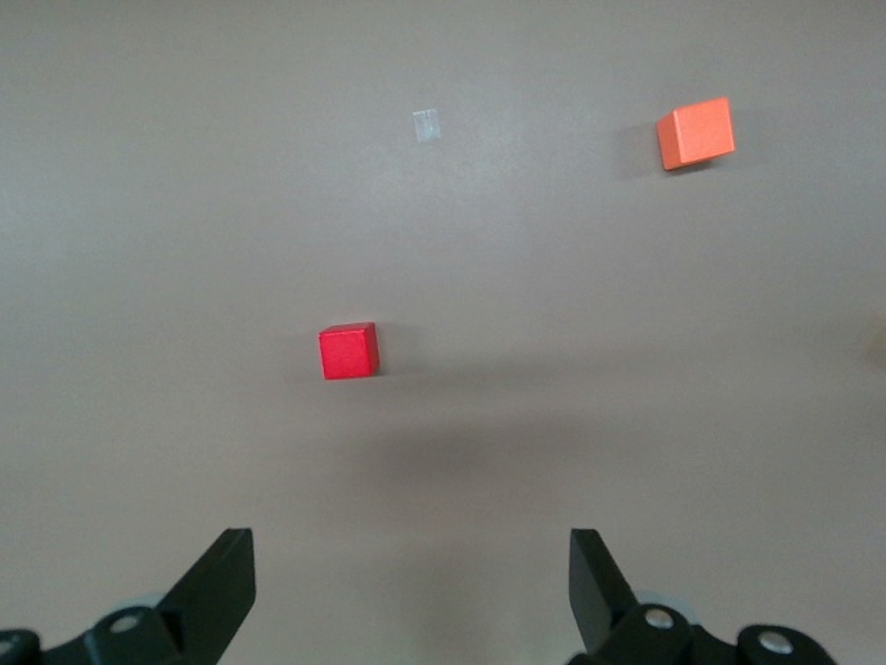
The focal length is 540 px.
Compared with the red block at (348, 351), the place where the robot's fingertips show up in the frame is lower.
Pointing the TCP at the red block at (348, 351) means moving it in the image up.
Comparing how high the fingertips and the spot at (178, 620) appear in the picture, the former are higher.
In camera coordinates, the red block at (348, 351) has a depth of 526 millimetres.
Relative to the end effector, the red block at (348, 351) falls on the left.
